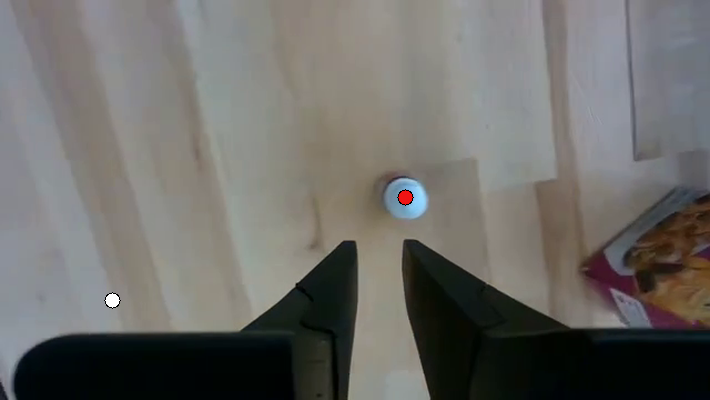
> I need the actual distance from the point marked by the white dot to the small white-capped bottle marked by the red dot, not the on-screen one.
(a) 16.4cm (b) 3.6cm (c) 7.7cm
a
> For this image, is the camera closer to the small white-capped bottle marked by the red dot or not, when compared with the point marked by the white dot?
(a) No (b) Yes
b
